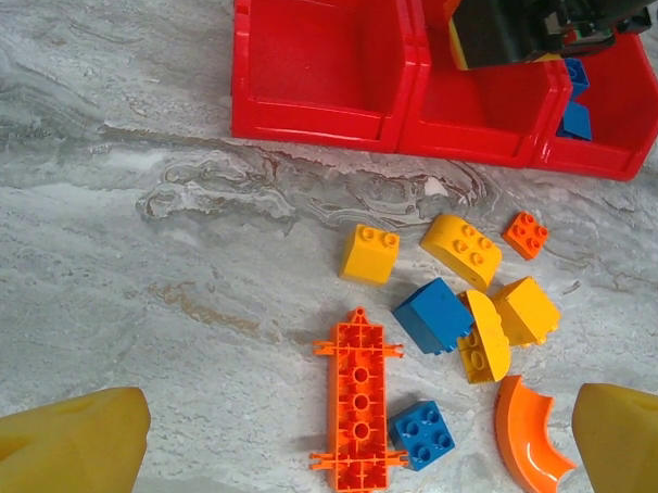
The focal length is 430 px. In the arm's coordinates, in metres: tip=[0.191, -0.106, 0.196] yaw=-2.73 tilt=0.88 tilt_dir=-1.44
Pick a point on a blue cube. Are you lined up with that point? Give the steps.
Blue cube: pixel (576, 125)
Where the gripper would land if lowered vertically: (262, 418)
Error right in the image ≈ 0.259 m
Error up in the image ≈ 0.249 m
Image right, in the arm's axes = (cos(yaw), sin(yaw)) = (cos(-2.73), sin(-2.73)) = (-0.916, -0.400)
Image up, in the arm's axes = (-sin(yaw), cos(yaw)) = (0.400, -0.916)
Move = error right × image right + error up × image up = 0.259 × (-0.916, -0.400) + 0.249 × (0.400, -0.916) = (-0.138, -0.332) m
Target = tip + move = (0.191, -0.106) + (-0.138, -0.332) = (0.053, -0.438) m
Length of the move = √((-0.138)² + (-0.332)²) = 0.360 m
Lined up (within 0.02 m)? 0.360 ≥ 0.02, so no
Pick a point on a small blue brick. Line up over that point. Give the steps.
Small blue brick: pixel (418, 429)
Where the gripper would land if lowered vertically: (262, 418)
Error right in the image ≈ 0.093 m
Error up in the image ≈ -0.007 m
Image right, in the arm's axes = (cos(yaw), sin(yaw)) = (cos(-2.73), sin(-2.73)) = (-0.916, -0.400)
Image up, in the arm's axes = (-sin(yaw), cos(yaw)) = (0.400, -0.916)
Move = error right × image right + error up × image up = 0.093 × (-0.916, -0.400) + (-0.007) × (0.400, -0.916) = (-0.088, -0.031) m
Target = tip + move = (0.191, -0.106) + (-0.088, -0.031) = (0.103, -0.137) m
Length of the move = √((-0.088)² + (-0.031)²) = 0.093 m
Lined up already (within 0.02 m)? 0.093 ≥ 0.02, so no
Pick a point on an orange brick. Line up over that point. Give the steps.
Orange brick: pixel (524, 236)
Where the gripper would land if lowered vertically: (262, 418)
Error right in the image ≈ 0.204 m
Error up in the image ≈ 0.141 m
Image right, in the arm's axes = (cos(yaw), sin(yaw)) = (cos(-2.73), sin(-2.73)) = (-0.916, -0.400)
Image up, in the arm's axes = (-sin(yaw), cos(yaw)) = (0.400, -0.916)
Move = error right × image right + error up × image up = 0.204 × (-0.916, -0.400) + 0.141 × (0.400, -0.916) = (-0.130, -0.211) m
Target = tip + move = (0.191, -0.106) + (-0.130, -0.211) = (0.061, -0.317) m
Length of the move = √((-0.130)² + (-0.211)²) = 0.248 m
Lined up already (within 0.02 m)? 0.248 ≥ 0.02, so no
